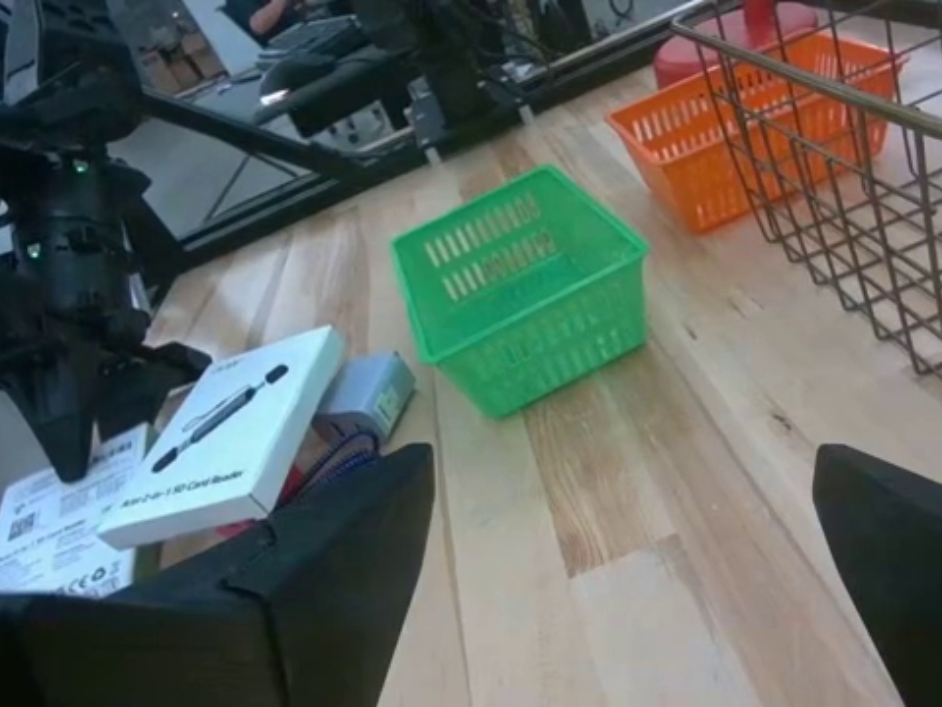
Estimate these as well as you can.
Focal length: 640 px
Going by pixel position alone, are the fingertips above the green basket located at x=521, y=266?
No.
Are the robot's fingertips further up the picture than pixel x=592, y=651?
Yes.
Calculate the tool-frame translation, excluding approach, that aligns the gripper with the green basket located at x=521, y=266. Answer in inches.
Move 1.6 in left and 1.4 in down.
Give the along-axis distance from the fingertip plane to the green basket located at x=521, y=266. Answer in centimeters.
Estimated 31.6 cm.
